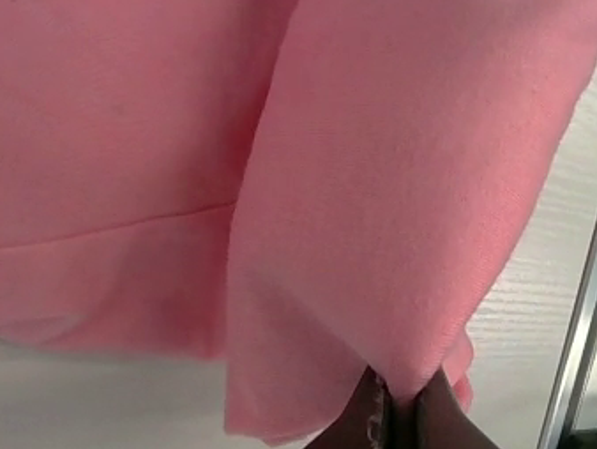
The z-distance from the camera to the spot at (64, 209) is 15.8 centimetres.
The spot at (437, 243) appears at a camera distance of 13.4 centimetres.
A straight line from the spot at (234, 423) to the spot at (115, 89) would be 8.4 centimetres long.
The distance between the camera and the spot at (115, 89) comes out to 15.7 centimetres.
The distance between the lens and the spot at (98, 407) is 18.6 centimetres.
The estimated depth of the spot at (234, 423) from the camera is 17.7 centimetres.
Straight-line distance, the spot at (98, 407) to the spot at (394, 227): 9.7 centimetres.
